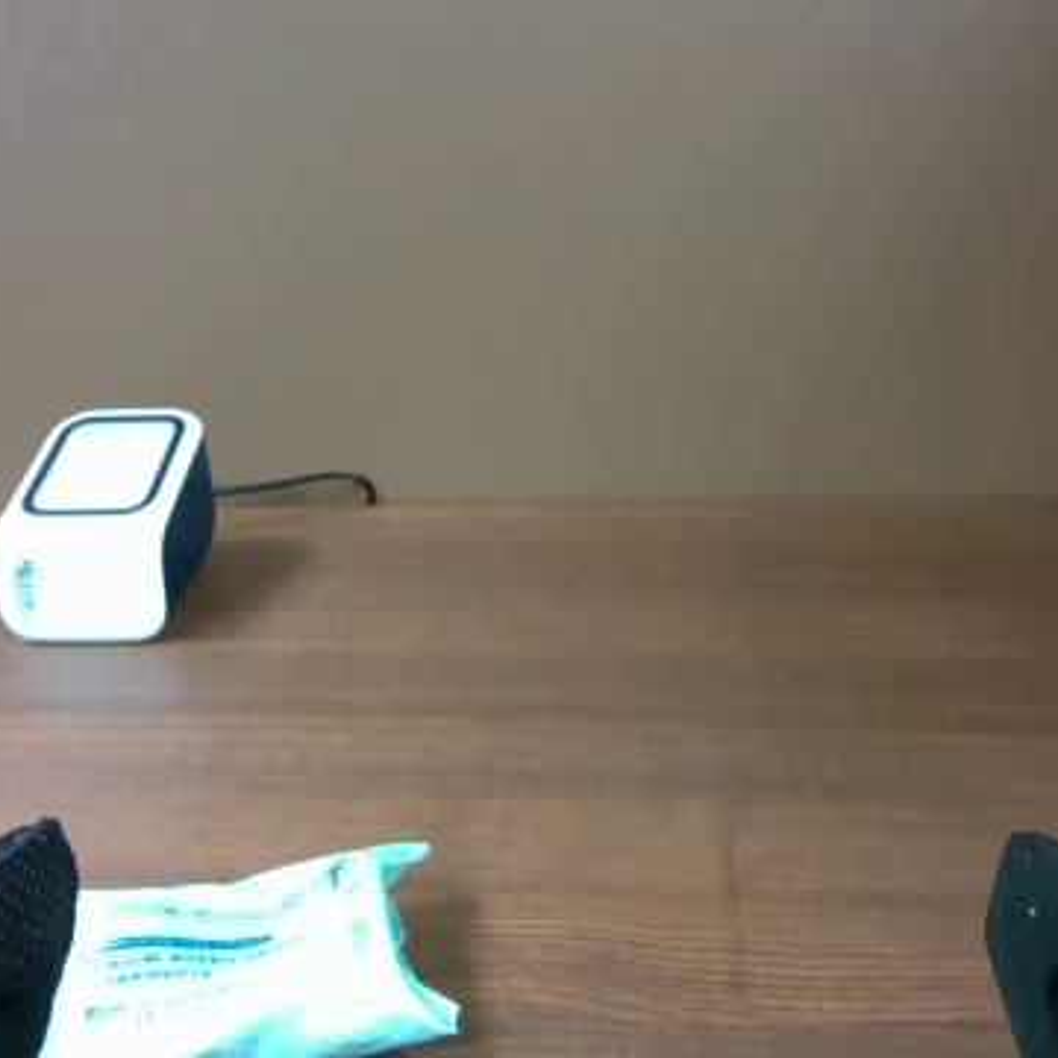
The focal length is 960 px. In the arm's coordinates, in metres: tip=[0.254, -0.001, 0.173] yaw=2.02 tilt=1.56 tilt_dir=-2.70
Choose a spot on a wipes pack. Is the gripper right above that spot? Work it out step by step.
Wipes pack: at (263, 947)
Where the gripper would land: below the picture
Error right in the picture ≈ -0.082 m
Error up in the picture ≈ 0.129 m
Picture right, in the arm's axes = (cos(yaw), sin(yaw)) = (cos(2.02), sin(2.02)) = (-0.434, 0.901)
Picture up, in the arm's axes = (-sin(yaw), cos(yaw)) = (-0.901, -0.434)
Move = error right × picture right + error up × picture up = -0.082 × (-0.434, 0.901) + 0.129 × (-0.901, -0.434) = (-0.081, -0.130) m
New position = tip + move = (0.254, -0.001) + (-0.081, -0.130) = (0.173, -0.131) m
Distance to move = √((-0.081)² + (-0.130)²) = 0.153 m
Lined up (within 0.02 m)? 0.153 ≥ 0.02, so no
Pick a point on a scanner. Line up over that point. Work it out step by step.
Scanner: at (107, 527)
Where the gripper would land: below the picture
Error right in the picture ≈ -0.215 m
Error up in the picture ≈ 0.356 m
Picture right, in the arm's axes = (cos(yaw), sin(yaw)) = (cos(2.02), sin(2.02)) = (-0.434, 0.901)
Picture up, in the arm's axes = (-sin(yaw), cos(yaw)) = (-0.901, -0.434)
Move = error right × picture right + error up × picture up = -0.215 × (-0.434, 0.901) + 0.356 × (-0.901, -0.434) = (-0.227, -0.348) m
New position = tip + move = (0.254, -0.001) + (-0.227, -0.348) = (0.027, -0.349) m
Distance to move = √((-0.227)² + (-0.348)²) = 0.415 m
Lined up to begin with (within 0.02 m)? 0.415 ≥ 0.02, so no
